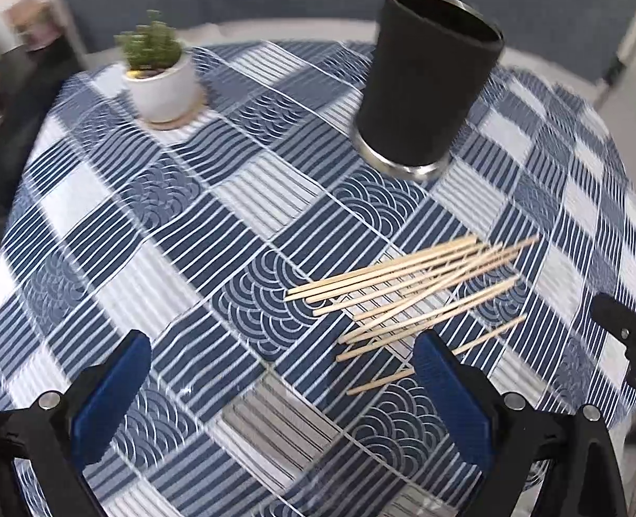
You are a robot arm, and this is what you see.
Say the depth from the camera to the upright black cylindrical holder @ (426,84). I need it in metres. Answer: 0.216 meters
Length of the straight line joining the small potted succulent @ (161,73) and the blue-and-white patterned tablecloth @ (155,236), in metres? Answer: 0.160 meters
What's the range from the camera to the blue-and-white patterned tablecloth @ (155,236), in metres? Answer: 0.260 meters
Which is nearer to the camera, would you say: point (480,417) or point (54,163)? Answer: Point (480,417)
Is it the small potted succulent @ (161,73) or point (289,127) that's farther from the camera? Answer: Point (289,127)
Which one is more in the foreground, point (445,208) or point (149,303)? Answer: Point (149,303)
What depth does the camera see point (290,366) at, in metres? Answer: 0.235 meters
